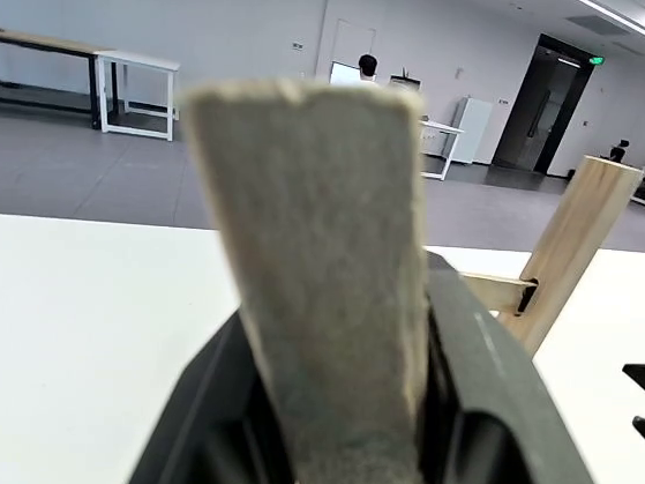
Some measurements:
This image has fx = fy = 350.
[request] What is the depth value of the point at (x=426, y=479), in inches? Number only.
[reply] 2.4
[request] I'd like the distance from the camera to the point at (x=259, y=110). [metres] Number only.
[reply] 0.046
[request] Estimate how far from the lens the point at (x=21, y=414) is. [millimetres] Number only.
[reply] 232
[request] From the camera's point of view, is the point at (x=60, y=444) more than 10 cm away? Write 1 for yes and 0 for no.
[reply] 1
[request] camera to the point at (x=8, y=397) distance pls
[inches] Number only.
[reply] 9.4
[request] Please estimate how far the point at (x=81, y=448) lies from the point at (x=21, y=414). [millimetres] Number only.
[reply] 51
